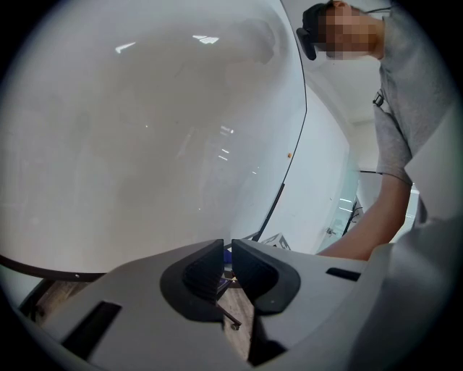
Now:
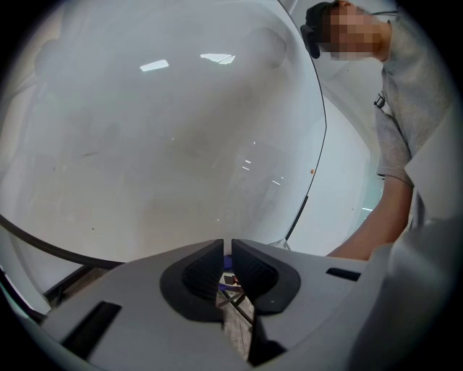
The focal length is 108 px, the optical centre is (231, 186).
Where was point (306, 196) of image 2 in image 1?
[282, 184]
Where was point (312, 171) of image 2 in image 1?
[289, 155]
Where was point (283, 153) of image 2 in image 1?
[244, 114]
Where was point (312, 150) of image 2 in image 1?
[289, 129]
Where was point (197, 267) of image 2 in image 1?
on the gripper
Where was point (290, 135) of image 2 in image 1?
[255, 93]
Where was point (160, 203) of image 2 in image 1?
out of view
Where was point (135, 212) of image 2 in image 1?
out of view
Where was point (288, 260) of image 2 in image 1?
on the gripper
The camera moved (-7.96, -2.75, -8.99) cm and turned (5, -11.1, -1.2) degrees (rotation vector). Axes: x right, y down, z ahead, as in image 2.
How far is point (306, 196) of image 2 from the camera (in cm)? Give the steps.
Same point in image 1: (282, 184)
Lens distortion: too large to triangulate
Depth by eye ≈ 65.5 cm
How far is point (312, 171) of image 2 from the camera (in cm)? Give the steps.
Same point in image 1: (289, 155)
Lens distortion: too large to triangulate
Depth by eye ≈ 57.0 cm
